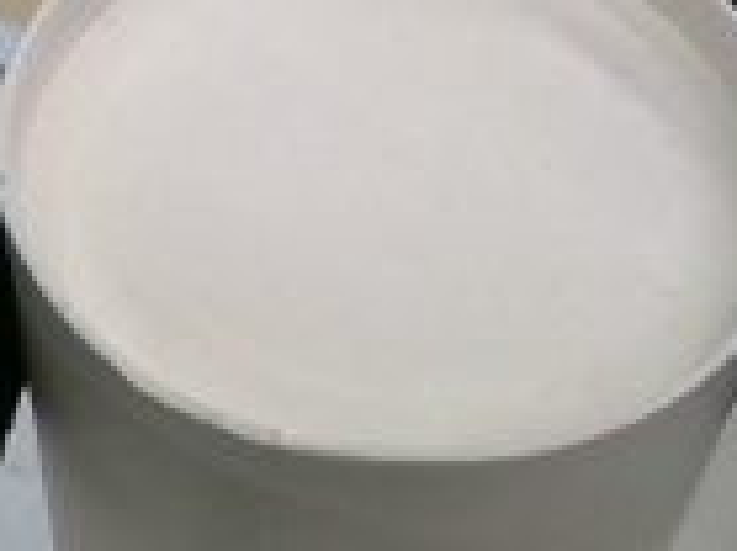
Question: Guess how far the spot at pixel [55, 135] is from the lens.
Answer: I'd say 3.5 in.

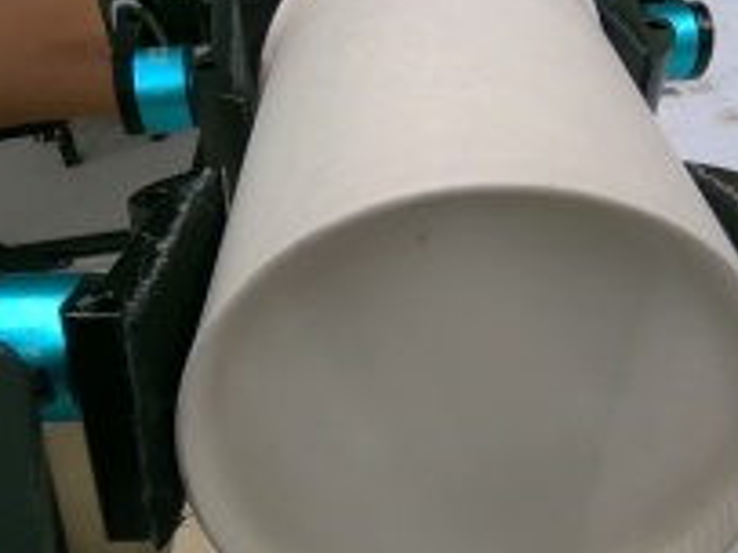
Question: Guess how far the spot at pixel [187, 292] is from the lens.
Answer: I'd say 3.5 in.

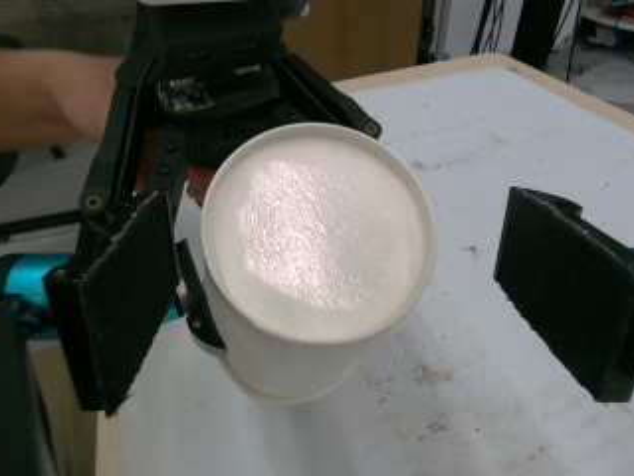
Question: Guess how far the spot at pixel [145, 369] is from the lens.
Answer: I'd say 10.2 in.

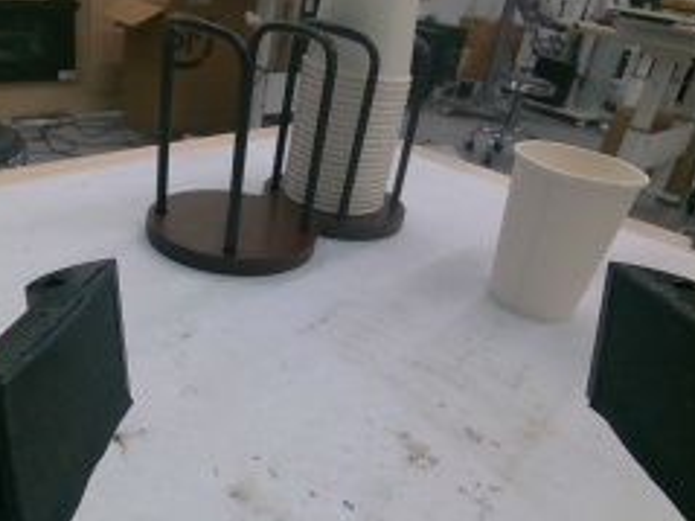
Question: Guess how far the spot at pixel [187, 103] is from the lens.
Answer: I'd say 104.0 in.

